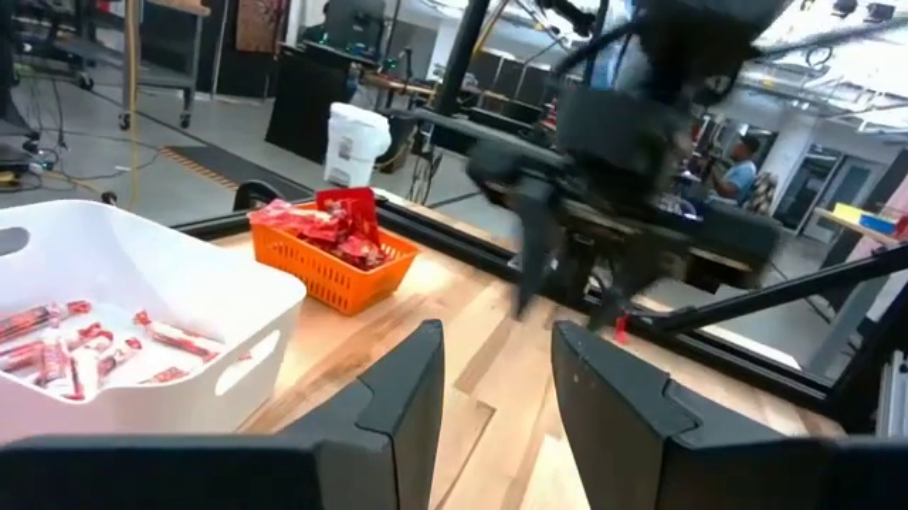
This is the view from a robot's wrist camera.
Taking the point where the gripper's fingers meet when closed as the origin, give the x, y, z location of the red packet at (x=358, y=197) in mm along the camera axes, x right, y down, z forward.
[-121, -88, 403]
